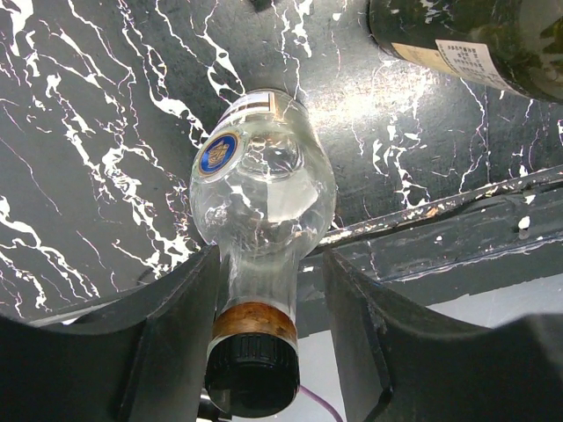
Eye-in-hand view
To crop the bottle located at <262, 188> out of the photo while keeping the black cap located at <252, 367>, which edge should you trim from: top or bottom? Answer: Top
After turning the picture upside down, would the black cap located at <252, 367> end up nearer the top edge than the bottle located at <262, 188>? Answer: Yes
